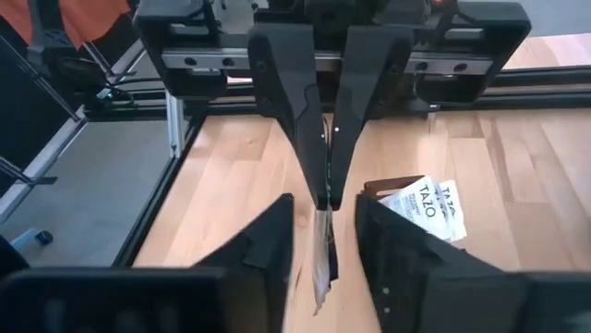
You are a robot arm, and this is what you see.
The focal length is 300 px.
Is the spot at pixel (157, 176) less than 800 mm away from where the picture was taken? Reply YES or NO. YES
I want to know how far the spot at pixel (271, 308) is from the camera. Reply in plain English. Roughly 74 mm from the viewpoint.
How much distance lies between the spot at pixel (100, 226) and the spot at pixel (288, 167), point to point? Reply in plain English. Looks like 1482 mm.
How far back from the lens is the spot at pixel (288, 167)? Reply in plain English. Somewhere near 465 mm.
